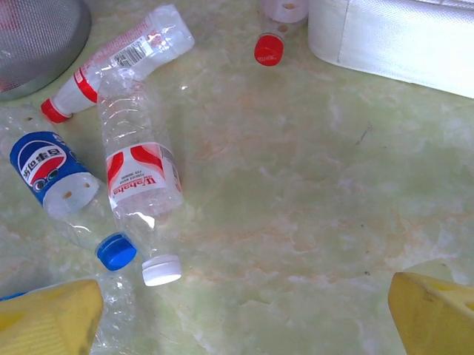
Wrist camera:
the white cap at (161, 270), width
32 millimetres

I'd like to know the width of the red cap at (270, 46).
30 millimetres

Which one is more distant from the lens: the label at (41, 158) or the white cap at (161, 270)?
the label

